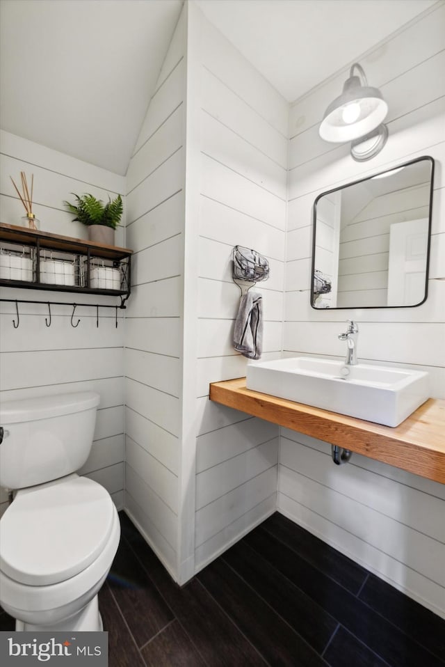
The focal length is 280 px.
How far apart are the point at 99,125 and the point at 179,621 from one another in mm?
2251

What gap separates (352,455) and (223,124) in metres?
1.69

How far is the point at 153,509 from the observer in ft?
4.74

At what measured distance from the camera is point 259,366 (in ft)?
3.92

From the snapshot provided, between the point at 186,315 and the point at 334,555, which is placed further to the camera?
the point at 334,555

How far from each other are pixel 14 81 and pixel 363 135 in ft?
5.06

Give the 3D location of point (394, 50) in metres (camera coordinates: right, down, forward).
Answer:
(0.77, -1.27, 1.25)

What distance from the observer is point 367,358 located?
53.1 inches

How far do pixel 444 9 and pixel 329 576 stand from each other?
8.15 ft

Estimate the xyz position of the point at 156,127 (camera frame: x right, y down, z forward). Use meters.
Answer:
(-0.32, -1.00, 1.36)

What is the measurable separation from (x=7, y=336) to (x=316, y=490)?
1760 mm

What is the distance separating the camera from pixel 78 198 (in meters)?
1.46

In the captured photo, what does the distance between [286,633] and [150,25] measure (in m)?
2.52

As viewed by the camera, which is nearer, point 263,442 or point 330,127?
point 330,127

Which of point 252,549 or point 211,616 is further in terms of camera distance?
point 252,549

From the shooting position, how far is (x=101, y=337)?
5.24 ft

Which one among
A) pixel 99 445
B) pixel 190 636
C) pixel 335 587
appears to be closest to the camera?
pixel 190 636

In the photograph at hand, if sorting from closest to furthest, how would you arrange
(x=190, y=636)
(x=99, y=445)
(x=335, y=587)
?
(x=190, y=636) < (x=335, y=587) < (x=99, y=445)

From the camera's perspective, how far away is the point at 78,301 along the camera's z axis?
149 centimetres

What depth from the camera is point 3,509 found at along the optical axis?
52.4 inches

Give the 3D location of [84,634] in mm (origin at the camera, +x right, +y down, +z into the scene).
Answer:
(-465, 1013, 941)

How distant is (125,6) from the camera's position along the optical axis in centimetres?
111

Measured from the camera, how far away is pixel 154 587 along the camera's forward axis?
125cm
